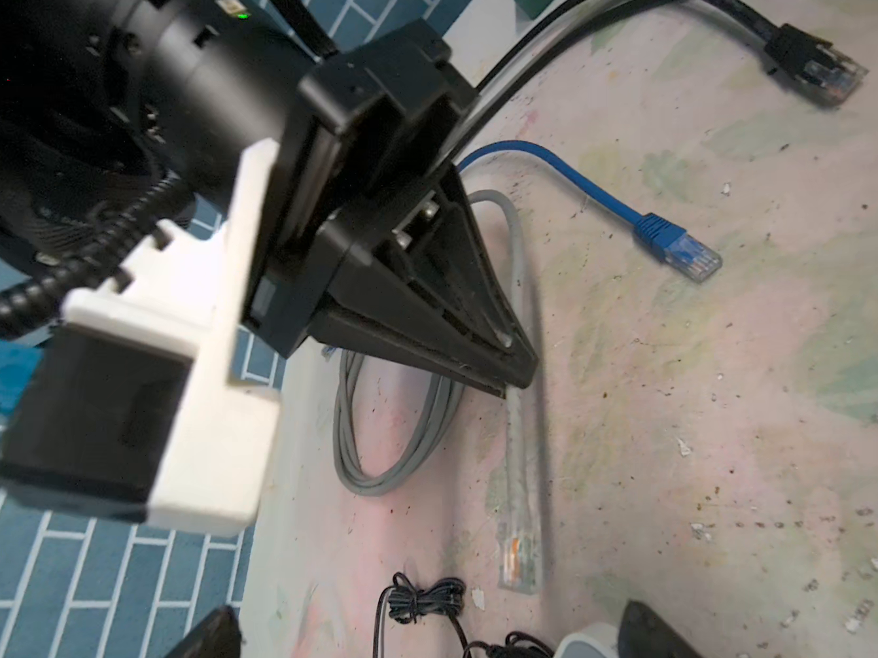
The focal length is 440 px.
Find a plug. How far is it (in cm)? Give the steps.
Position in the image: (805, 55)
Opposite edges: (774, 35), (852, 92)
Span in pixels = √((852 - 774)² + (92 - 35)²) = 97 px
Actual span ≈ 4.3 cm
Depth = focal length · actual span / span in pixels = 440 · 4.3 / 97 = 19.5 cm
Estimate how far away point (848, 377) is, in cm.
15.5
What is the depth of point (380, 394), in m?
0.411
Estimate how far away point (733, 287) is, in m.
0.192
